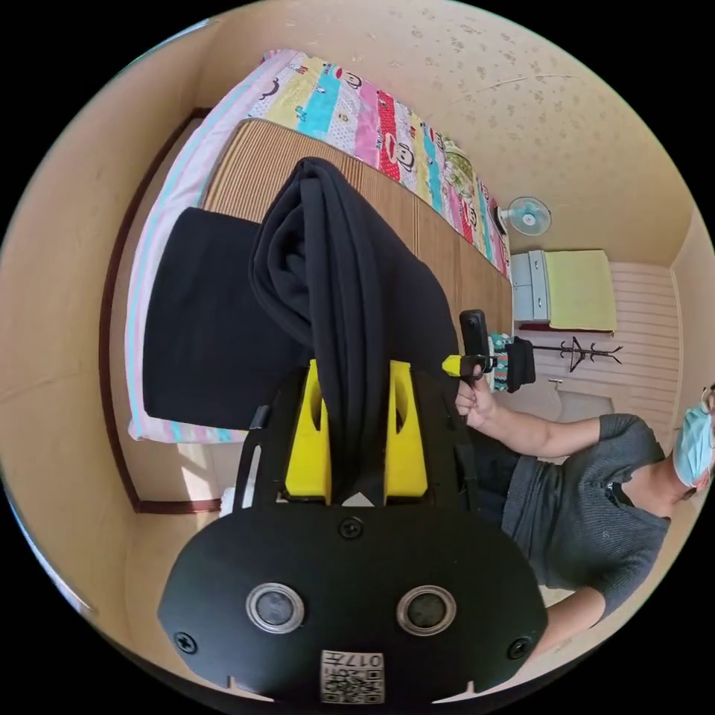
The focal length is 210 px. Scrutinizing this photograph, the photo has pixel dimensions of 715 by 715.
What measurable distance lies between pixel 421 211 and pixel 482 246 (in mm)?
659

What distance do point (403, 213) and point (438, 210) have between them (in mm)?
293

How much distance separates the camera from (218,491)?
86.4cm

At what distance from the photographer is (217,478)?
86.1 centimetres

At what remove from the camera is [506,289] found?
135.6cm

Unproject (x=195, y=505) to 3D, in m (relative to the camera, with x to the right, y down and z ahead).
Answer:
(-0.923, 0.794, 0.792)

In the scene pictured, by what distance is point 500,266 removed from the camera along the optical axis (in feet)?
4.172

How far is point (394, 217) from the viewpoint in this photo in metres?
0.642

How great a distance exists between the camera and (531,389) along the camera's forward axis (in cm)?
230.9

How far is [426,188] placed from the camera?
2.389 feet

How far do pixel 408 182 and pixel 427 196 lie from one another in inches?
5.17

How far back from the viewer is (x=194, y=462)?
2.579ft

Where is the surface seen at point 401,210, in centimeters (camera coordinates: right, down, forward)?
(15.7, -57.4, 65.7)

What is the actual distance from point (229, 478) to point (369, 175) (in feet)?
4.915

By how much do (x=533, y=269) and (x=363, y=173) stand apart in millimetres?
2519

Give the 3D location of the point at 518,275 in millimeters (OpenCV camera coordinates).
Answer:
(1956, -1088, 2015)

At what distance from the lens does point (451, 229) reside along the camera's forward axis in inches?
34.08

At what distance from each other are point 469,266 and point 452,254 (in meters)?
0.181
